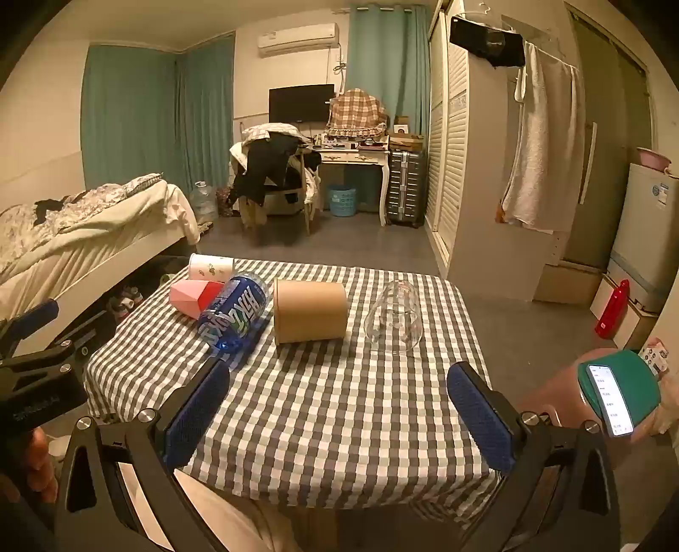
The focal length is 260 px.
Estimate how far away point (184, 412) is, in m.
0.068
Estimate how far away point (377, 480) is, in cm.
18.4
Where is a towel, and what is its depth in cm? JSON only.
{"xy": [541, 196], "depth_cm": 95.0}
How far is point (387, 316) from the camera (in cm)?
39.7
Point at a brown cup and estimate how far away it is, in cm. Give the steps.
Pixel: (310, 311)
Opposite edges: (274, 311), (347, 310)
Size in the image = √((347 - 274)² + (311 - 310)²) = 73 px
Physical size ≈ 8.7 cm
Distance from the camera = focal length × physical size / size in the image = 260 × 8.7 / 73 = 31.0 cm
